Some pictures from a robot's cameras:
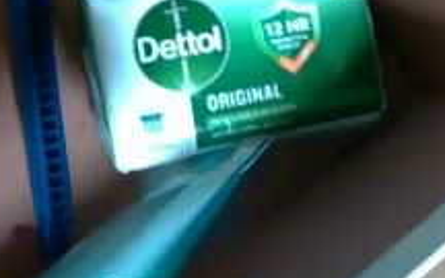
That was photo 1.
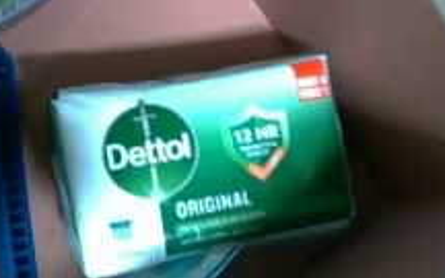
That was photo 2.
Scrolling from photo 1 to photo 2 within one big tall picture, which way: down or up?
up
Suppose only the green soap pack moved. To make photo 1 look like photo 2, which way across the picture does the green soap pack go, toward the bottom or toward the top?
toward the bottom
